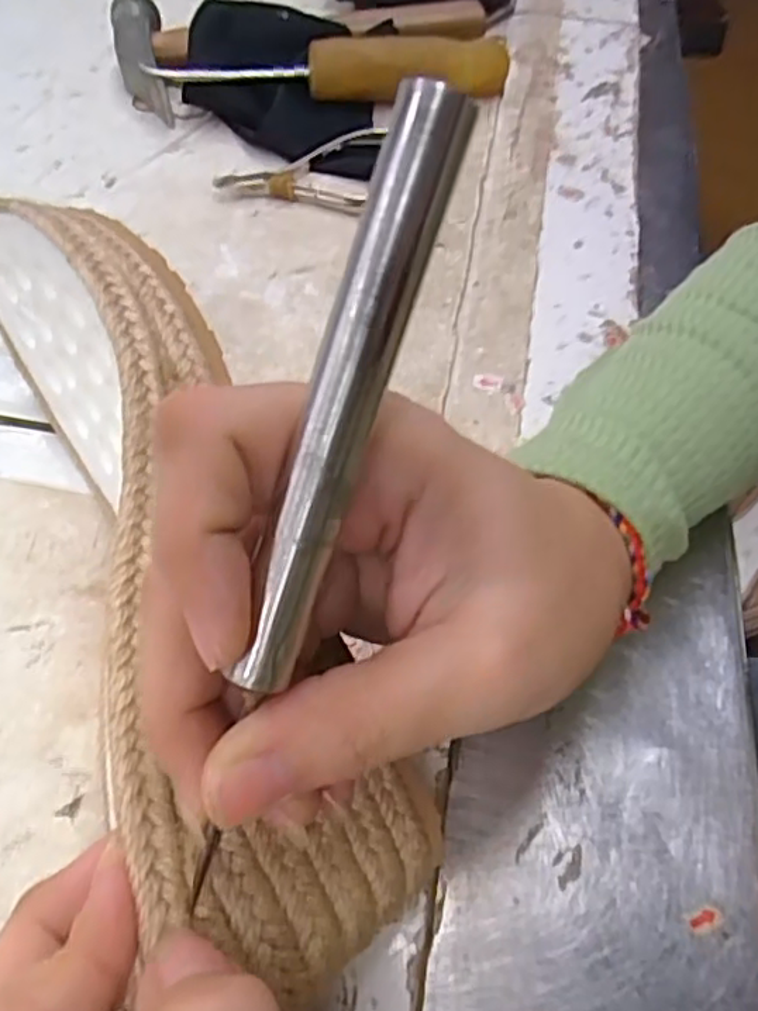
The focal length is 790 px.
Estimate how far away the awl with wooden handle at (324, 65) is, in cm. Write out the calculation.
Edges: (141, 70), (508, 70)
Physical size ≈ 19.1 cm
Size in pixels = 508 - 141 = 367 px
Depth = focal length * physical size / size in pixels = 790 * 19.1 / 367 = 41.1 cm
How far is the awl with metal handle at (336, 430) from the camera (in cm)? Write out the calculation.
Edges: (447, 83), (242, 693)
Physical size ≈ 10.8 cm
Size in pixels = sqrt((447 - 242)^2 + (693 - 83)^2) = 644 px
Depth = focal length * physical size / size in pixels = 790 * 10.8 / 644 = 13.2 cm
